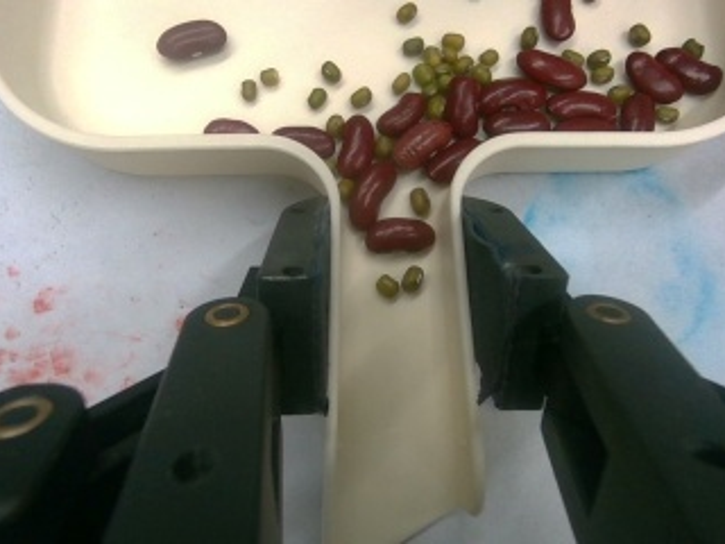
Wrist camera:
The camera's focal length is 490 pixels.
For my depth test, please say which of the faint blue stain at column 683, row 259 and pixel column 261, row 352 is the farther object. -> faint blue stain at column 683, row 259
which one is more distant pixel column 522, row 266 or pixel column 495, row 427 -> pixel column 495, row 427
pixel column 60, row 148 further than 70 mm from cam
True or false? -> True
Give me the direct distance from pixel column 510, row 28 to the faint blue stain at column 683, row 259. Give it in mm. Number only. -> 72
